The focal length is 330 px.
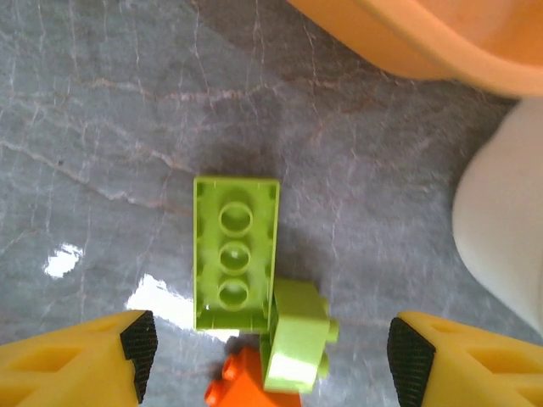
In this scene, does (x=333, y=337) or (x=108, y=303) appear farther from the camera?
(x=108, y=303)

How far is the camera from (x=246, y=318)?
14.0 cm

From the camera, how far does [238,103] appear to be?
5.11 inches

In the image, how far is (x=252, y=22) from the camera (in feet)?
0.404

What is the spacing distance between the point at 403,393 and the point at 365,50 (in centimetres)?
10.1

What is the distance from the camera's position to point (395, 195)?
0.143 metres

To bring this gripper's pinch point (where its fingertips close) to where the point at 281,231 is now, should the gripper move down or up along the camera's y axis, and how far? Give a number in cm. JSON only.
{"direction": "up", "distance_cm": 2.3}

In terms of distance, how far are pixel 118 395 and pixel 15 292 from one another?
10.1cm

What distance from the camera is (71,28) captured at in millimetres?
119

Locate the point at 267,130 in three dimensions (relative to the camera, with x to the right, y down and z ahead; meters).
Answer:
(0.000, -0.030, 0.133)

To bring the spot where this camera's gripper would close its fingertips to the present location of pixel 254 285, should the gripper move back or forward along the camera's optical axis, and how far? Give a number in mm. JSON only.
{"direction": "forward", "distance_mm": 43}

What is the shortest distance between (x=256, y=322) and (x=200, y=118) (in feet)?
0.283

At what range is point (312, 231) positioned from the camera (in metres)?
0.144

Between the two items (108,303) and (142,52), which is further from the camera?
(108,303)

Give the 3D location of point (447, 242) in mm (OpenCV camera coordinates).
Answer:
(82, 17, 150)

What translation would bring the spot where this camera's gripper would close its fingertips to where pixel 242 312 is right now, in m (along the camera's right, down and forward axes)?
(-0.012, 0.011, 0.047)

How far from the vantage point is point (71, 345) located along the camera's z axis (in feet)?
0.227

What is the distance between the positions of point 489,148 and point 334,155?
5.9 centimetres

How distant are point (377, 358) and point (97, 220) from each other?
0.472ft

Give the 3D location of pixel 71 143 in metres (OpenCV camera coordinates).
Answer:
(-0.076, -0.024, 0.129)

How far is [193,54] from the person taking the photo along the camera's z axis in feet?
0.408

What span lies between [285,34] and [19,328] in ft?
0.547

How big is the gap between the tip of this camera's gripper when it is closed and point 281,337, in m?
0.030

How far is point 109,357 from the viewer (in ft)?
0.224
